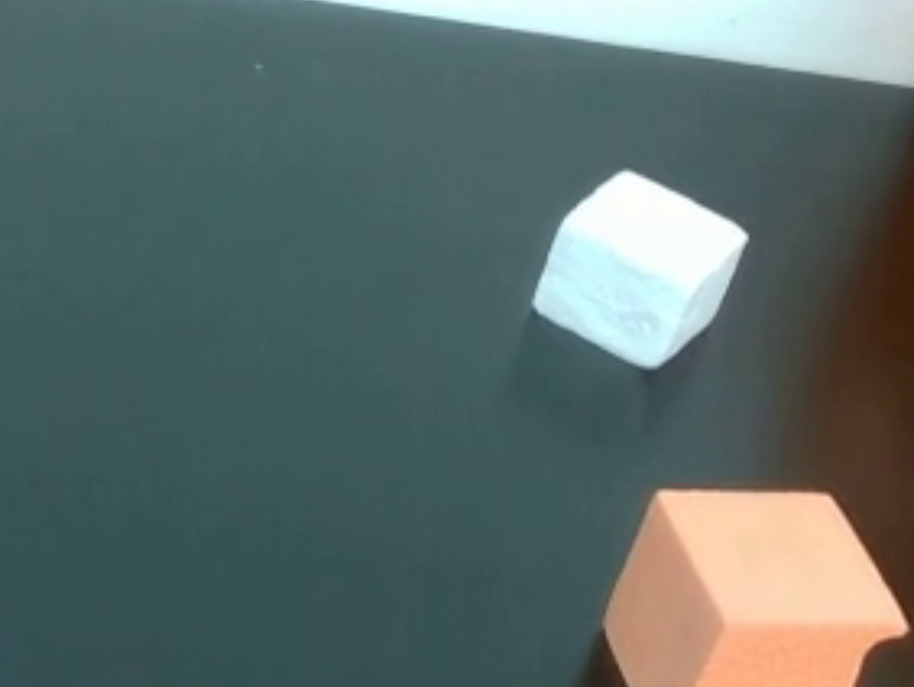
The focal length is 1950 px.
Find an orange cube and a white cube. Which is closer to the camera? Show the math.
Orange cube: at (753, 604), depth: about 35.0 cm
White cube: at (643, 264), depth: about 46.0 cm
Comparison: 35.0 < 46.0
Closer to the camera: orange cube
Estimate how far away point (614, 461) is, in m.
0.441
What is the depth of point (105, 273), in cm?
46.9
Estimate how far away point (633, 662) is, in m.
0.381
